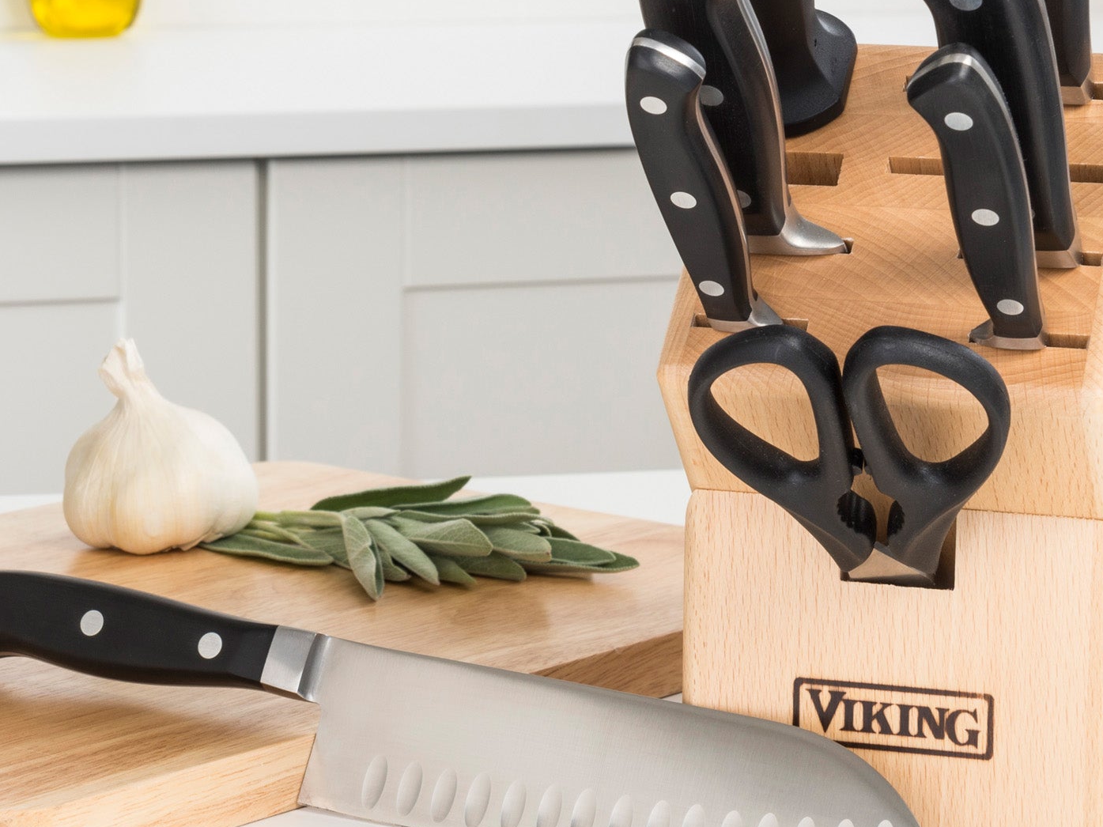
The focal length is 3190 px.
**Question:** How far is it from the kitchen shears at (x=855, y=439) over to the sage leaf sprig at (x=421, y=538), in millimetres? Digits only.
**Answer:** 261

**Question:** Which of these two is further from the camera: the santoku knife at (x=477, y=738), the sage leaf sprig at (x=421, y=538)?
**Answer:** sage leaf sprig

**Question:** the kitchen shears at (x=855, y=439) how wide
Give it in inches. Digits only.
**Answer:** 3.0

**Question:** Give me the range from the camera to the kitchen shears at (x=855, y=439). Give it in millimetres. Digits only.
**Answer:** 819

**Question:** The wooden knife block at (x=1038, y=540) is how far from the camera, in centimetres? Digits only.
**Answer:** 82.0

